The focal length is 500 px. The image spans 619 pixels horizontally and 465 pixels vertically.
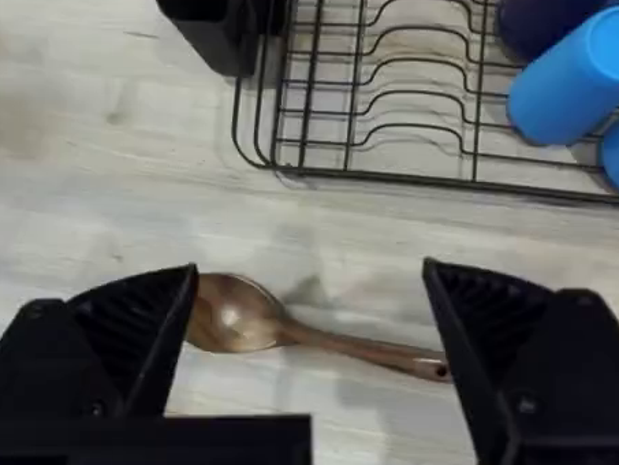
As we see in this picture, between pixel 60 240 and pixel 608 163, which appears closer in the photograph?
pixel 608 163

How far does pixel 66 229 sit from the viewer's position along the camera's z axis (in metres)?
0.46

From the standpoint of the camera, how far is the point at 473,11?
45.4cm

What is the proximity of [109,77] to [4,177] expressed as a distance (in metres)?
0.14

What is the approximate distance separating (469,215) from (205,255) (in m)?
0.23

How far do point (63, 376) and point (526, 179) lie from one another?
0.41m

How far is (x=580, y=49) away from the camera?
0.33 m

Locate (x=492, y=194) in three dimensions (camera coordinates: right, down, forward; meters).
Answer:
(0.159, -0.033, 0.437)

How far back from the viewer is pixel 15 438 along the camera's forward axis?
10.6 centimetres

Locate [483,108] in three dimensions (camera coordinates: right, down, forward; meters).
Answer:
(0.154, -0.110, 0.445)

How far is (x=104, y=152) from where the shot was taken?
462mm

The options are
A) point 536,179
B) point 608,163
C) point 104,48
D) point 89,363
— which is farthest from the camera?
point 104,48

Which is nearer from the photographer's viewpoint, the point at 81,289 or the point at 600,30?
the point at 600,30

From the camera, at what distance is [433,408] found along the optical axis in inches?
16.56

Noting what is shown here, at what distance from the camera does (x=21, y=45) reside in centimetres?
47.9

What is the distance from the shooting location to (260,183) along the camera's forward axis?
1.477 ft

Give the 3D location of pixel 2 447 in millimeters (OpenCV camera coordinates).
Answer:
(-64, 45, 104)

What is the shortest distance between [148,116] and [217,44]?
0.13 m

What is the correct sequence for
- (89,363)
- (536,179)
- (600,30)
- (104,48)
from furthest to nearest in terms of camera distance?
(104,48) > (536,179) > (600,30) > (89,363)

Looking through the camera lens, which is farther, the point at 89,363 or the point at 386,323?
the point at 386,323

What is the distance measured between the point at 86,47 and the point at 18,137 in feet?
0.35

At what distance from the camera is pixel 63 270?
0.45m

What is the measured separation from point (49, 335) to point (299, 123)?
1.135ft
